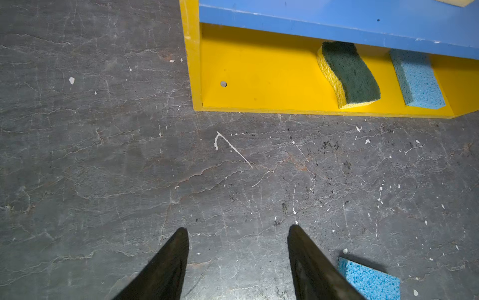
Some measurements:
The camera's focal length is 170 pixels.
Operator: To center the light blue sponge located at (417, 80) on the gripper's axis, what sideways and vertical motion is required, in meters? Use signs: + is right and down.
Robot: [0.332, -0.045]
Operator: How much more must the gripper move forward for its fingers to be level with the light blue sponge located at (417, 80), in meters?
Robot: 0.264
